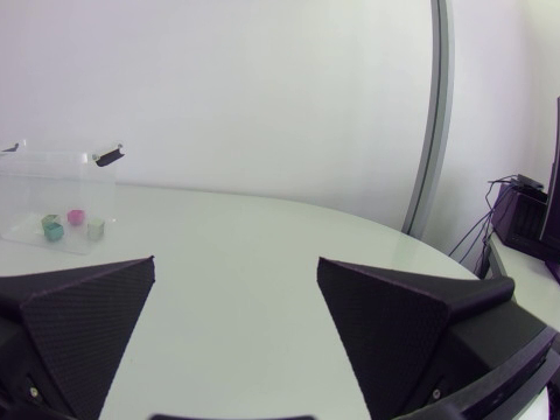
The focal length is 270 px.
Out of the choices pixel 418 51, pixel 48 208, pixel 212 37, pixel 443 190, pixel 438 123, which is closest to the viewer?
pixel 48 208

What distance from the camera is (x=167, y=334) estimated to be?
26.3 cm

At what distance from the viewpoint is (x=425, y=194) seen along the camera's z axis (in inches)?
25.91

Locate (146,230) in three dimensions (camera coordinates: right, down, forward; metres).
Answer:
(-0.264, 0.043, 0.480)

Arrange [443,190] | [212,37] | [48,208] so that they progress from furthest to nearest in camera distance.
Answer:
[443,190] > [212,37] > [48,208]

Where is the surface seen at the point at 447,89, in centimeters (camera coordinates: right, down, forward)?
(44.1, -29.2, 52.8)

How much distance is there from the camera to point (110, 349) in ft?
0.20

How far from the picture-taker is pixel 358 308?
0.253 ft

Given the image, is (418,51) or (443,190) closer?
(418,51)

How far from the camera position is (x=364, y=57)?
73.1 centimetres

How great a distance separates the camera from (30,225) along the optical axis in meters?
0.32

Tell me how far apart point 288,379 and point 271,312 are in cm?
11.2

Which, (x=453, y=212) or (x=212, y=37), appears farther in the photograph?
(x=453, y=212)

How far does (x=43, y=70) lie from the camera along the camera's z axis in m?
0.52

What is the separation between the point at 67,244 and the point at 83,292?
42.8 centimetres

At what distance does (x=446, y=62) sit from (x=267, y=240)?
63.4cm

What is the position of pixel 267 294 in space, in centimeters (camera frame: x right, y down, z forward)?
(-1.5, 12.3, 37.4)

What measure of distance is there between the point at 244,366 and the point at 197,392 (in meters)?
0.06

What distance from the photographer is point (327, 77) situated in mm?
734

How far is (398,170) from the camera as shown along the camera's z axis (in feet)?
2.94

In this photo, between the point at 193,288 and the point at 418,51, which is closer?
the point at 193,288

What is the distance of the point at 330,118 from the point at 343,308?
777 mm

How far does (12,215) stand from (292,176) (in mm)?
752
